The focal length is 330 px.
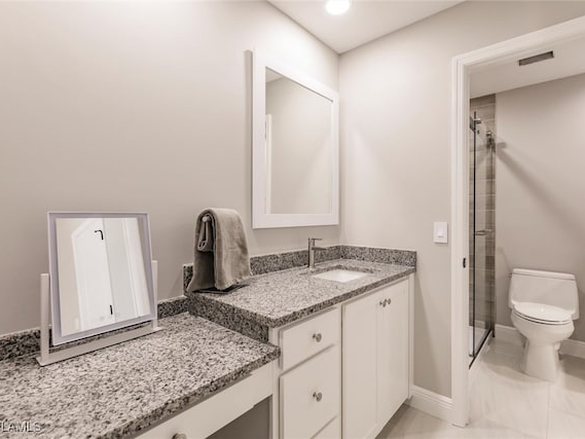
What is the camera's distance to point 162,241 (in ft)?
4.68

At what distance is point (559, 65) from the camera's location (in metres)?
2.42

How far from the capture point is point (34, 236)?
111 centimetres

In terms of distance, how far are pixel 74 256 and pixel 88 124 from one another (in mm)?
474

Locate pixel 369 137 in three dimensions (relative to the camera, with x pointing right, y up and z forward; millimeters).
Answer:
(514, 547, 2214)

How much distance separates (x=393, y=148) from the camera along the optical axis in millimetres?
2104

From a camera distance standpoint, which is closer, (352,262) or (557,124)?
(352,262)

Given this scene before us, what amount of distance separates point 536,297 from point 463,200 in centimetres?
151

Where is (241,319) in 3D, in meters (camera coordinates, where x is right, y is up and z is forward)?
(-0.19, -0.37, 1.23)

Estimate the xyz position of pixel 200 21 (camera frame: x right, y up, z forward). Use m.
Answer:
(-0.42, 0.91, 1.55)

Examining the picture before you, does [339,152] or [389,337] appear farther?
[339,152]

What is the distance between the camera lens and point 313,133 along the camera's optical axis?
2162 mm

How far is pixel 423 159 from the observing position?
1.98m

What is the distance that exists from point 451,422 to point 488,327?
1.43m

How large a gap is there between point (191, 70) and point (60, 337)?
117 cm

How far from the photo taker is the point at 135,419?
2.52 feet

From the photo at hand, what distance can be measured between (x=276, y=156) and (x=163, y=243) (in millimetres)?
794

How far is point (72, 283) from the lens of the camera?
3.55 ft

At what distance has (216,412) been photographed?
0.95 meters

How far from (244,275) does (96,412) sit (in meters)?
0.80

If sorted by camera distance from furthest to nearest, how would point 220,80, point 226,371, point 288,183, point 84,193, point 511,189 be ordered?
point 511,189 > point 288,183 > point 220,80 > point 84,193 > point 226,371

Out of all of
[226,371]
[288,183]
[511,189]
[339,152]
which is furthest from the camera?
[511,189]

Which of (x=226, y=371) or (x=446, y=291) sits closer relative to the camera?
(x=226, y=371)
